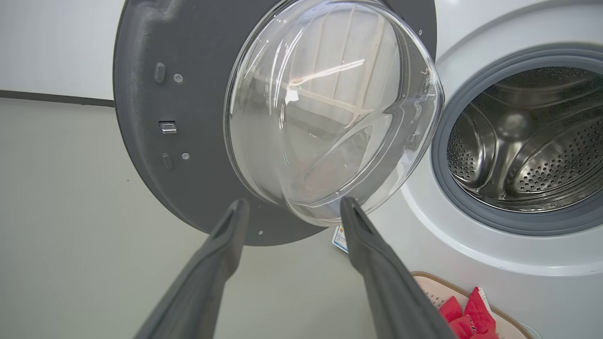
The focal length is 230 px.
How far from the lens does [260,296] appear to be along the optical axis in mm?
499

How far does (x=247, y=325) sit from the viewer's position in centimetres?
44.4

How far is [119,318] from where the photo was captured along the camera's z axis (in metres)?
0.402

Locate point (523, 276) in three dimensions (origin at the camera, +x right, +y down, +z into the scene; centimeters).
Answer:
(41.4, 20.8, 40.5)

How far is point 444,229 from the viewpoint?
19.17 inches

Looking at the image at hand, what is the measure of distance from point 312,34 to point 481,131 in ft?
2.285

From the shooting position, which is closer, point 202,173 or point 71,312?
point 202,173

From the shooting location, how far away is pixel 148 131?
0.604 feet

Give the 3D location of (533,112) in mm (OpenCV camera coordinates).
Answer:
(598, -132, 563)

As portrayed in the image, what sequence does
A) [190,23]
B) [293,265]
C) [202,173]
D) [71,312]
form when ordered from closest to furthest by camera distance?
1. [190,23]
2. [202,173]
3. [71,312]
4. [293,265]

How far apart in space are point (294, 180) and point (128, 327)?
0.445 meters

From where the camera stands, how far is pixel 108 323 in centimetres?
39.2

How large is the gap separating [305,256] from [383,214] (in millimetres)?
233

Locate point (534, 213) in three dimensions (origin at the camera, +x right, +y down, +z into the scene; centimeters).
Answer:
(43.0, 9.1, 40.3)

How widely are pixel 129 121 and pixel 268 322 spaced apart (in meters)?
0.454

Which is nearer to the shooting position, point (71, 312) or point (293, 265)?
point (71, 312)

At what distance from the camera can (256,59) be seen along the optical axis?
181 mm

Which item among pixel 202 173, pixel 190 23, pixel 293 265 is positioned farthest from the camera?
pixel 293 265

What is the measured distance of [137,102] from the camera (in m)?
0.172

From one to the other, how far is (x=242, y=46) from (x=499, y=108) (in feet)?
2.376

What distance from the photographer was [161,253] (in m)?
0.535

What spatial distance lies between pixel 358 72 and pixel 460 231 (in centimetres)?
44.2

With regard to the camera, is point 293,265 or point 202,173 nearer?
point 202,173
